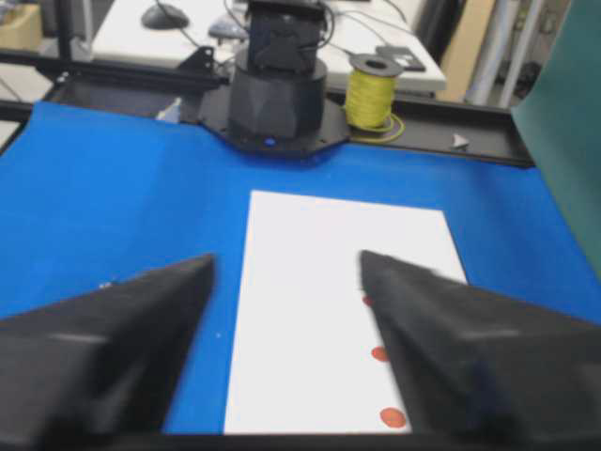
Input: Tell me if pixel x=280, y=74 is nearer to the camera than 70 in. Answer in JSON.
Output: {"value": true}
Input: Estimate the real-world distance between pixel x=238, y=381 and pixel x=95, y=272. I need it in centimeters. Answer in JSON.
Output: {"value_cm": 18.0}
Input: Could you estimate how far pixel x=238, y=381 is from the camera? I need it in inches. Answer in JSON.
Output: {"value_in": 18.9}
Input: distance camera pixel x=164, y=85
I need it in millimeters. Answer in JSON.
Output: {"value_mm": 941}
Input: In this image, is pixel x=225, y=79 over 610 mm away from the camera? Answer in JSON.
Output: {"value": true}
